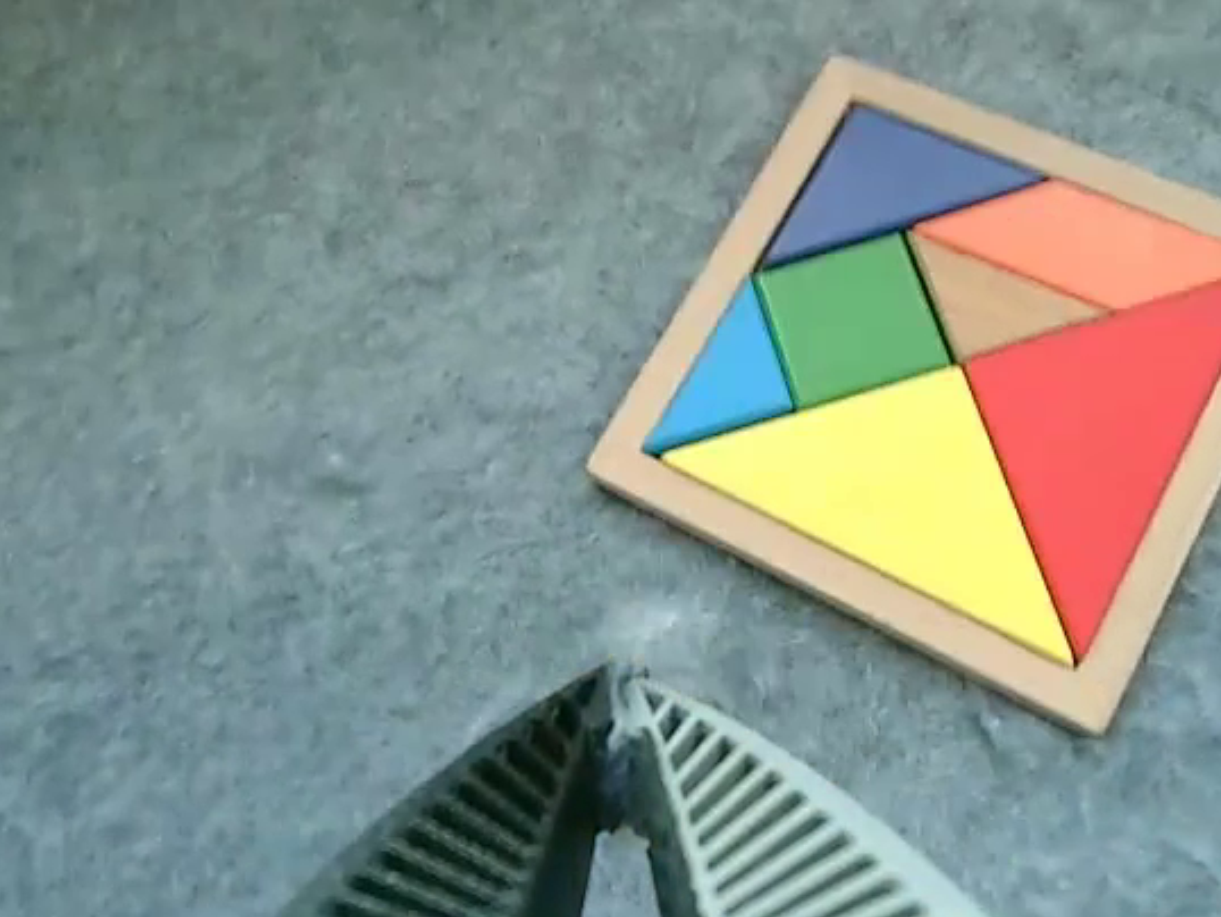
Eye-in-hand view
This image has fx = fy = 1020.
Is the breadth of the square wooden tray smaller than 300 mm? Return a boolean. True
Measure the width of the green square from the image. ~35 mm.
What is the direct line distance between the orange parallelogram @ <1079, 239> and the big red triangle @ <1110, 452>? ~50 mm.
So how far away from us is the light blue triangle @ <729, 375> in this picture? ~231 mm.
